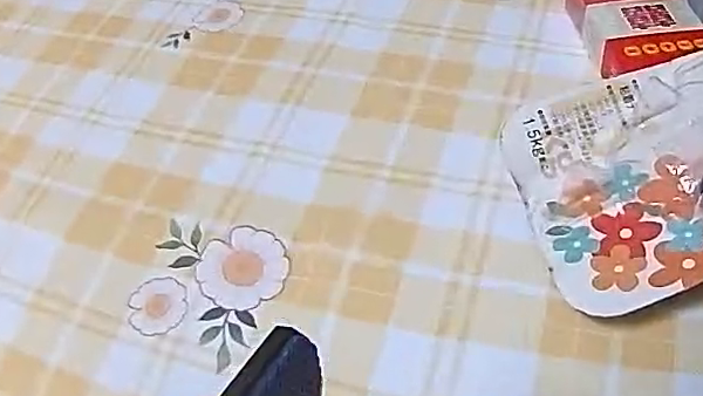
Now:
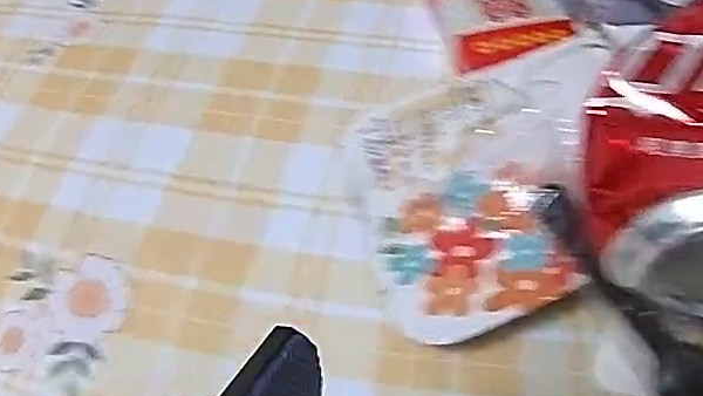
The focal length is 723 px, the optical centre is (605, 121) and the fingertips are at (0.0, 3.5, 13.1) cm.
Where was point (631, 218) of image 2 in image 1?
out of view
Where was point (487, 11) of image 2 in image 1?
[630, 18]
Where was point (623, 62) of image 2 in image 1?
out of view
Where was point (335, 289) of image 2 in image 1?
[498, 266]
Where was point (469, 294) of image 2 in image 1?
[635, 271]
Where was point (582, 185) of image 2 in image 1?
out of view
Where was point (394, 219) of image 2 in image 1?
[557, 203]
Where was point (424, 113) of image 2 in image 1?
[581, 107]
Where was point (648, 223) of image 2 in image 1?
out of view
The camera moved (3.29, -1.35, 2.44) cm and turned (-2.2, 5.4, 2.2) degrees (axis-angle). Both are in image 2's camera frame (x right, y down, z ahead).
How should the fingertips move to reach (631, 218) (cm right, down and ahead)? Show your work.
Same point in image 1: out of view, so can't triangulate
Depth by eye ≈ 19.9 cm
Right of the camera = (x − centre x) × depth ÷ focal length = (631 − 605) × 19.9 ÷ 723 = 0.7 cm
Down from the camera = (y − centre y) × depth ÷ focal length = (218 − 121) × 19.9 ÷ 723 = 2.7 cm
Offset = (right, down, depth) − fingertips = (0.7, 2.7, 19.9) − (0.0, 3.5, 13.1) = (0.7, -0.8, 6.8) cm
Is that point where the fingertips would close? no
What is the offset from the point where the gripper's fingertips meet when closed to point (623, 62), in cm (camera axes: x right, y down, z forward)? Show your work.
Same point in image 1: out of view, so can't triangulate
Depth by eye ≈ 24.0 cm
Right of the camera = (x − centre x) × depth ÷ focal length = (623 − 605) × 24.0 ÷ 723 = 0.6 cm
Down from the camera = (y − centre y) × depth ÷ focal length = (62 − 121) × 24.0 ÷ 723 = -2.0 cm
Offset = (right, down, depth) − fingertips = (0.6, -2.0, 24.0) − (0.0, 3.5, 13.1) = (0.6, -5.5, 10.9) cm
Is that point where the fingertips would close? no
